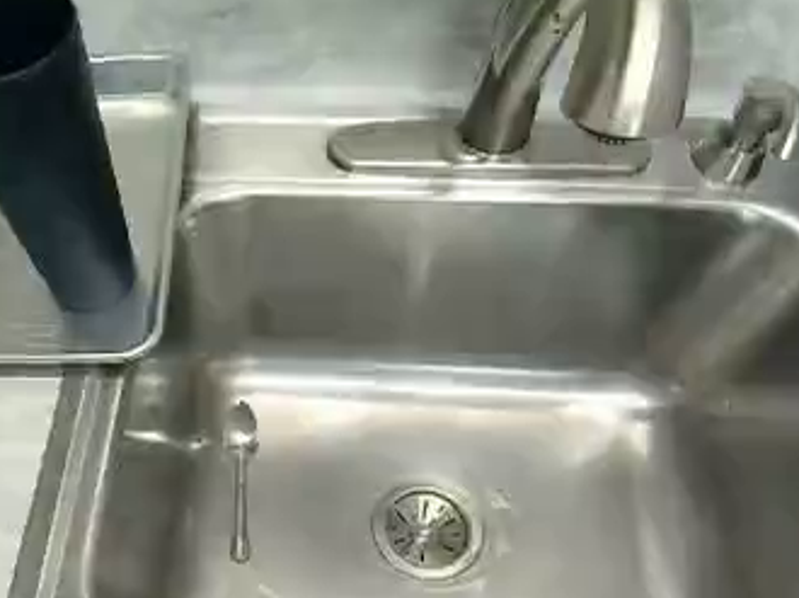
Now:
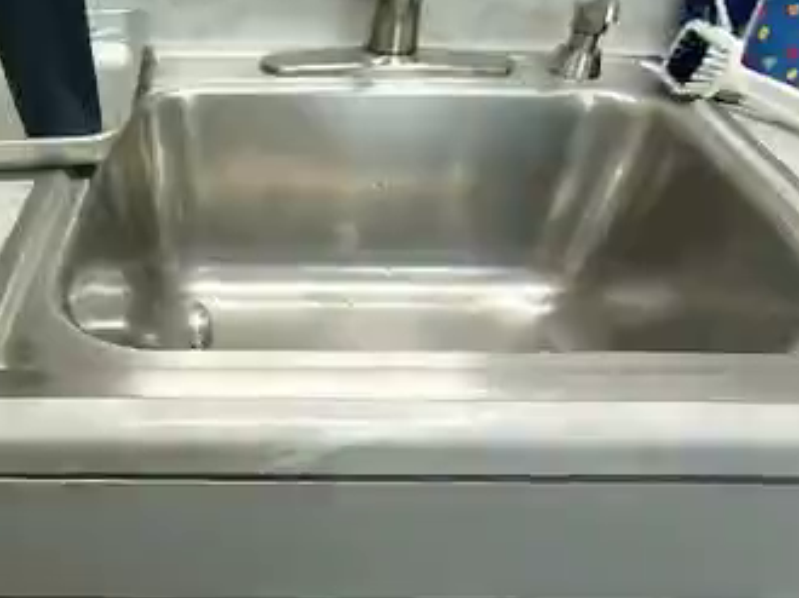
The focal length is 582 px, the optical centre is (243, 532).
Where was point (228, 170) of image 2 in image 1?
[281, 275]
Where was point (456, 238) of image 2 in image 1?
[545, 344]
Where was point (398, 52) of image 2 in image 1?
[499, 150]
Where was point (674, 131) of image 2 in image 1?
out of view
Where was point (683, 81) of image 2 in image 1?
out of view
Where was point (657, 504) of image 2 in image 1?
out of view
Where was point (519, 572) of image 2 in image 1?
out of view
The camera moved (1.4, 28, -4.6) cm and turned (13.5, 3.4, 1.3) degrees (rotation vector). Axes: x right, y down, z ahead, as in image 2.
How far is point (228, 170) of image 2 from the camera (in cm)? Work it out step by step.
In image 1: (281, 275)
Lens distortion: small
With the camera's turn undone = (281, 275) rotated by (-13.5, -3.4, -1.3) degrees = (241, 426)
Parallax in y = 426 - 170 = 256 px
Pixels from centre = 426 - 532 = -106 px
Depth = (focal length * move down - pixels from centre * move ahead) / parallax = (582 * 28 - (-106) * (-4.6)) / 256 = (16296 - 487.6) / 256 = 15808.4 / 256 = 61.8 cm
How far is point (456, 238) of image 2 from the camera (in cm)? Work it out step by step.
In image 1: (545, 344)
Lens distortion: small
With the camera's turn undone = (545, 344) rotated by (-13.5, -3.4, -1.3) degrees = (487, 484)
Parallax in y = 484 - 238 = 246 px
Pixels from centre = 484 - 532 = -48 px
Depth = (focal length * move down - pixels from centre * move ahead) / parallax = (582 * 28 - (-48) * (-4.6)) / 246 = (16296 - 220.8) / 246 = 16075.2 / 246 = 65.3 cm
